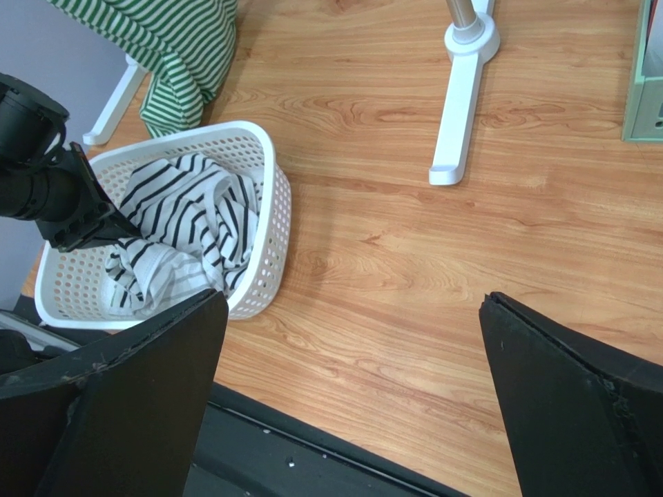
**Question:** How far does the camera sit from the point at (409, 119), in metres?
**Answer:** 0.520 m

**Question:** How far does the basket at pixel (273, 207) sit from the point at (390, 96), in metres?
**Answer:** 0.203 m

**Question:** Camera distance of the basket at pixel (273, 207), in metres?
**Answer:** 0.494 m

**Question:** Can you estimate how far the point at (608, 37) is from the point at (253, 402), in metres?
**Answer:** 0.539 m

